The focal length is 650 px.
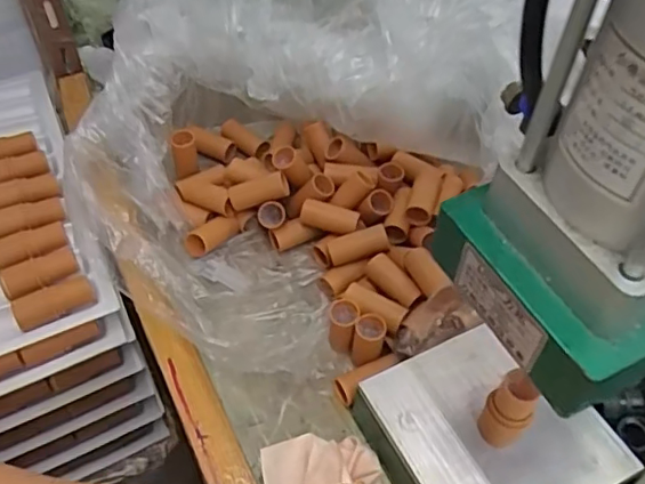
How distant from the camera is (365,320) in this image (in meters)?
0.458

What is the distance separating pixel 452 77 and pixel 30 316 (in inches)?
13.96

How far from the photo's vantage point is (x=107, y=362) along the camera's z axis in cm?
53.2

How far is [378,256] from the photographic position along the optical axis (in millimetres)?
492

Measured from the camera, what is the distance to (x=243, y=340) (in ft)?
1.579

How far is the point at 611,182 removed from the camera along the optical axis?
0.211m

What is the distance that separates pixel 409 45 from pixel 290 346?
23.7 cm

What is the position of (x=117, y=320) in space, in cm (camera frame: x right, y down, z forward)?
(-15.7, 6.0, 49.2)

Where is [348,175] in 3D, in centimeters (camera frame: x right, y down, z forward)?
(2.1, -5.5, 53.8)

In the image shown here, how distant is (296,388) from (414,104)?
230 mm

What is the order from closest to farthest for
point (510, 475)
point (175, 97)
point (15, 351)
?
point (510, 475) < point (15, 351) < point (175, 97)

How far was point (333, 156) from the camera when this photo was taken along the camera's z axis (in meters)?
0.550

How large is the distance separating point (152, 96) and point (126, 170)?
2.55 inches

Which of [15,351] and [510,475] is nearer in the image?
[510,475]

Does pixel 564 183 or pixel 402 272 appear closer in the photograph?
pixel 564 183

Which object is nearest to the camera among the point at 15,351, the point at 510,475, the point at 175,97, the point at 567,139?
the point at 567,139

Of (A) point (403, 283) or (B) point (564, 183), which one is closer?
(B) point (564, 183)

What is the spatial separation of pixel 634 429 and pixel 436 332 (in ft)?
0.433

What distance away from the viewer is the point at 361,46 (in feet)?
1.651

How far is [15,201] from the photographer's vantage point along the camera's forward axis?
534 mm

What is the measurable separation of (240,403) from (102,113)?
24.7 centimetres

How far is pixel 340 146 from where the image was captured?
1.796ft

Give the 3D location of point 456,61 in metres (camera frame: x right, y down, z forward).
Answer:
(0.095, -0.129, 0.472)
